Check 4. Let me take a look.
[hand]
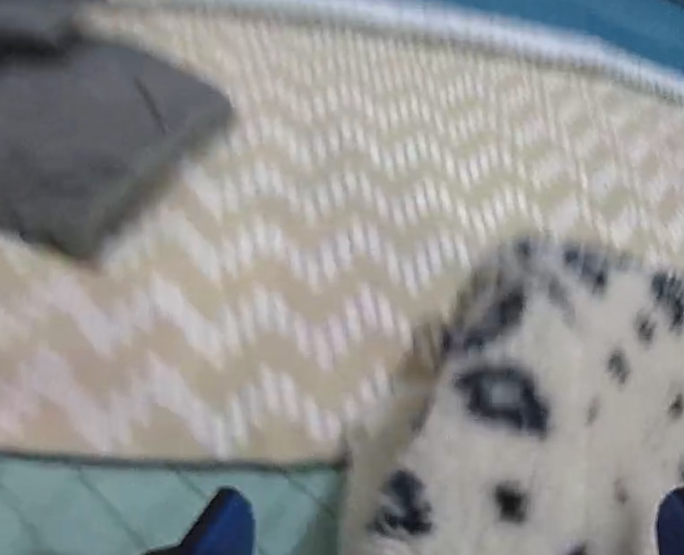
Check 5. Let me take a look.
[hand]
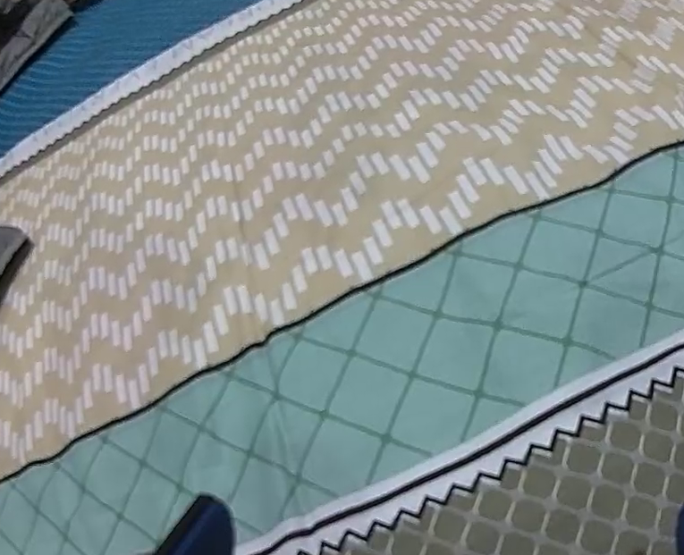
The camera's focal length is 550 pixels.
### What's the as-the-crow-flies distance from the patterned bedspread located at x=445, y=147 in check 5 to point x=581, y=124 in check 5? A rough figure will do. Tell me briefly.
Roughly 66 millimeters.

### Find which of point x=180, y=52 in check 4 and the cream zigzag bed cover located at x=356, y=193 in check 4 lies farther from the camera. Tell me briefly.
Point x=180, y=52 in check 4 lies farther out.

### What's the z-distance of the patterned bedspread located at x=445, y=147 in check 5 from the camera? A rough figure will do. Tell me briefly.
Looks like 255 millimeters.

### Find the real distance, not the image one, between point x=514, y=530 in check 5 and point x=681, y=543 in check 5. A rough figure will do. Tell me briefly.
They're about 72 millimeters apart.

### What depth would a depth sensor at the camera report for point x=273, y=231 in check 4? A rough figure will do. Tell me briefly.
232 millimeters.

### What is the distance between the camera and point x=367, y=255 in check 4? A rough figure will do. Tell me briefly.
I'd say 234 millimeters.

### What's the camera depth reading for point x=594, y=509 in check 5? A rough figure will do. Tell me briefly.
149 millimeters, roughly.

